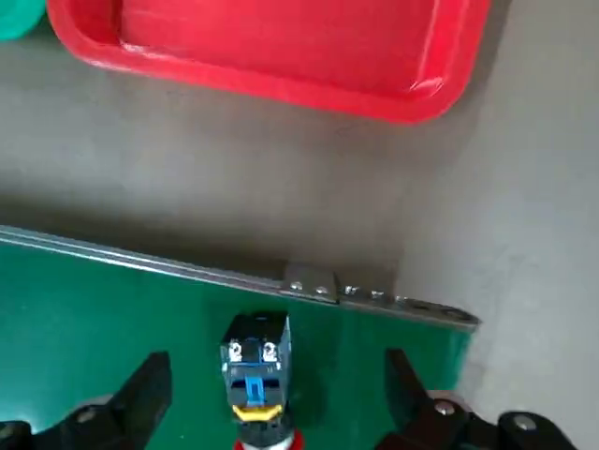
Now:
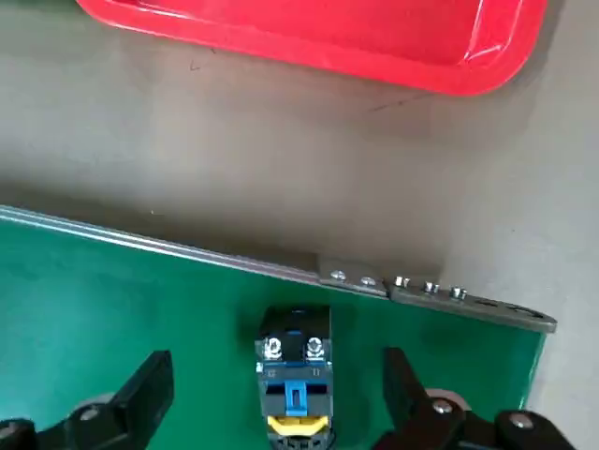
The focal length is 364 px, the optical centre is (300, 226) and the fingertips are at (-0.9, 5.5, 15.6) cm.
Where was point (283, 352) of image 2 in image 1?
[243, 354]
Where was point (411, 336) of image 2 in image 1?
[357, 336]
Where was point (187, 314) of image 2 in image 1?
[168, 320]
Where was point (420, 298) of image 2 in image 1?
[362, 305]
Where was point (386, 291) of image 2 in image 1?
[336, 299]
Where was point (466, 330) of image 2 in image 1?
[403, 331]
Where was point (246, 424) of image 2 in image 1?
[218, 410]
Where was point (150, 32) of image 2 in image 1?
[131, 71]
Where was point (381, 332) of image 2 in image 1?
[331, 332]
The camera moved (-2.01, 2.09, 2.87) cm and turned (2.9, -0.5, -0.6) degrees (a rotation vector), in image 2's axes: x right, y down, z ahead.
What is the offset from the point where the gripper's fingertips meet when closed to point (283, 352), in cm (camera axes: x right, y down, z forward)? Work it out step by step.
Same point in image 1: (243, 354)
Lens distortion: small
With the camera's turn undone = (243, 354) rotated by (-2.9, 0.5, 0.6) degrees = (244, 374)
Shift in x = 244 - 283 = -39 px
Pixels from centre = 244 - 300 = -56 px
Depth = (focal length × move right - pixels from centre × move ahead) / shift = (364 × (-2.01) - (-56) × 2.87) / (-39) = (-731.64 - (-160.72)) / (-39) = -570.92 / (-39) = 14.6 cm
Right of the camera = (x - centre x) × depth / focal length = (283 - 300) × 14.6 / 364 = -0.7 cm
Down from the camera = (y - centre y) × depth / focal length = (352 - 226) × 14.6 / 364 = 5.1 cm
From the fingertips = (right, down, depth) - fingertips = (-0.7, 5.1, 14.6) - (-0.9, 5.5, 15.6) = (0.2, -0.4, -1.0) cm
Between the fingers? yes
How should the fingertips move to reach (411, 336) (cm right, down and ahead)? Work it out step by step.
Same point in image 1: (357, 336)
Lens distortion: small
With the camera's turn undone = (357, 336) rotated by (-2.9, 0.5, 0.6) degrees = (360, 357)
Shift in x = 360 - 411 = -51 px
Pixels from centre = 360 - 300 = 60 px
Depth = (focal length × move right - pixels from centre × move ahead) / shift = (364 × (-2.01) - 60 × 2.87) / (-51) = (-731.64 - 172.2) / (-51) = -903.84 / (-51) = 17.7 cm
Right of the camera = (x - centre x) × depth / focal length = (411 - 300) × 17.7 / 364 = 5.4 cm
Down from the camera = (y - centre y) × depth / focal length = (336 - 226) × 17.7 / 364 = 5.3 cm
From the fingertips = (right, down, depth) - fingertips = (5.4, 5.3, 17.7) - (-0.9, 5.5, 15.6) = (6.3, -0.2, 2.1) cm
Between the fingers? no
